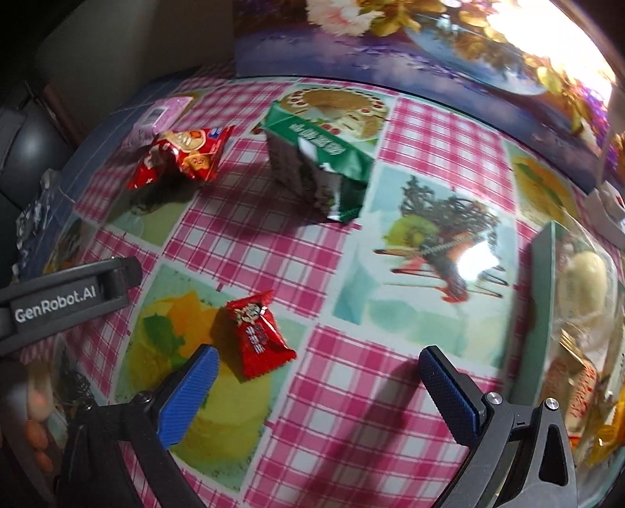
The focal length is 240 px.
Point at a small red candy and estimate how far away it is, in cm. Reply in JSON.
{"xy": [258, 336], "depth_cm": 11.3}
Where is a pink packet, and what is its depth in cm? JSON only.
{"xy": [158, 117], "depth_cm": 18.2}
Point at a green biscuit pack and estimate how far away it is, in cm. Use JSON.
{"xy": [318, 166], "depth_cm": 11.3}
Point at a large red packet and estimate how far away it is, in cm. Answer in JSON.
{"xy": [184, 156], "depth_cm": 14.2}
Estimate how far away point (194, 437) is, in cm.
10.5
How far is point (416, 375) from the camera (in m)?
0.111
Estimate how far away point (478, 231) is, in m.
0.138
